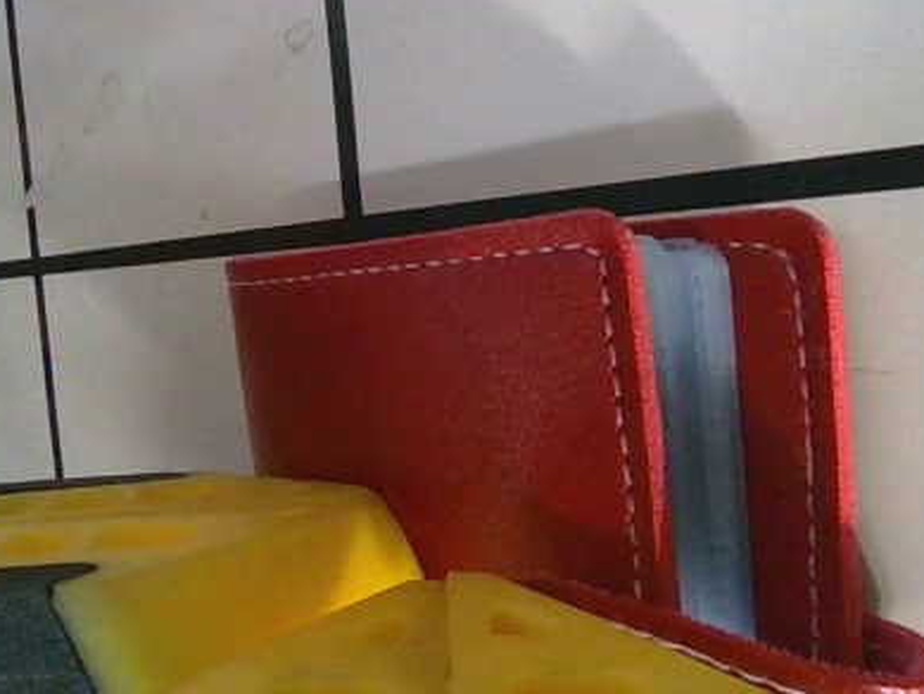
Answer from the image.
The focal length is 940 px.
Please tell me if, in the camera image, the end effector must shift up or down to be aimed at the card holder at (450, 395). up
